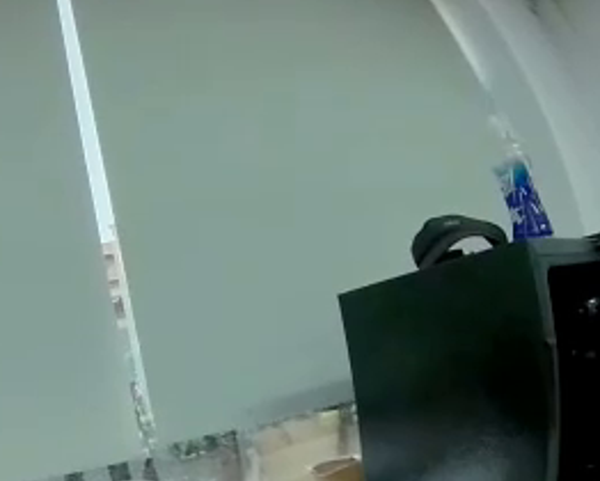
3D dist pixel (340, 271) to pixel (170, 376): 521mm.
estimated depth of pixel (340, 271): 972mm.
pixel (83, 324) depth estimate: 642mm.
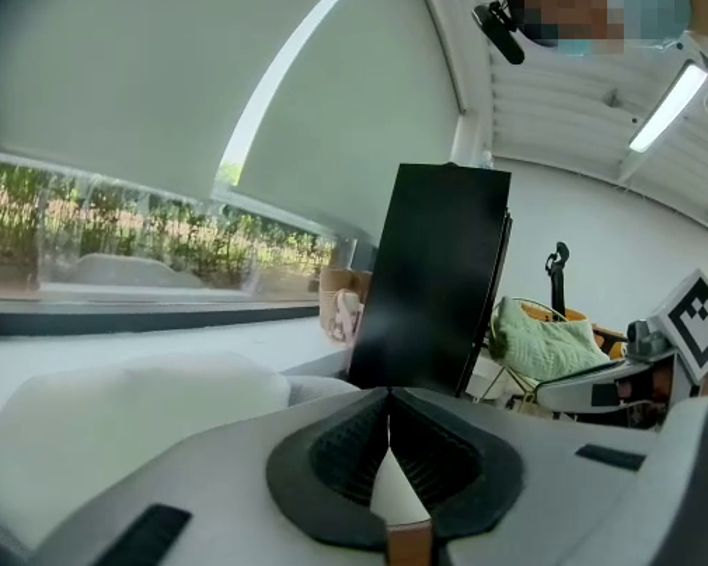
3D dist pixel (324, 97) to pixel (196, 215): 551mm.
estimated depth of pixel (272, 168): 547mm.
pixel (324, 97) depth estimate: 576mm.
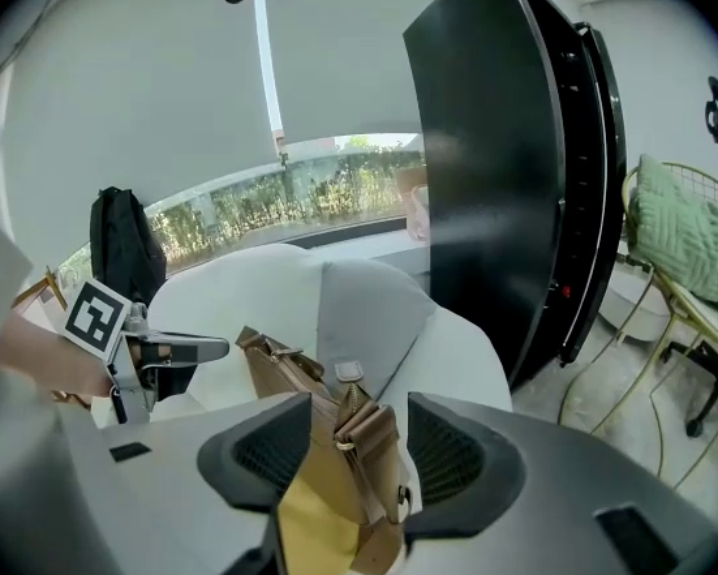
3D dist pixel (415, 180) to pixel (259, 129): 572mm.
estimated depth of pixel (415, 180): 629mm.
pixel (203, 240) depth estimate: 760mm.
